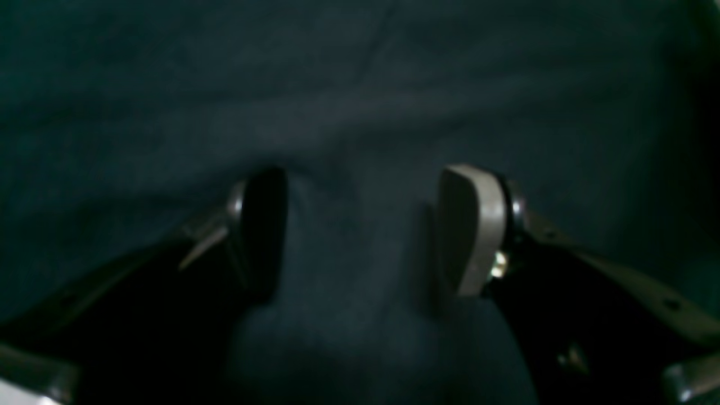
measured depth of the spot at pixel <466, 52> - 0.145 metres
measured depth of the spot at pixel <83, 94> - 0.108 metres
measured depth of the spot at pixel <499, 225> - 0.074 metres
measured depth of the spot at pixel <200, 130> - 0.115 metres
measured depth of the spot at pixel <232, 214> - 0.077 metres
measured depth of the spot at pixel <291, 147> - 0.120 metres
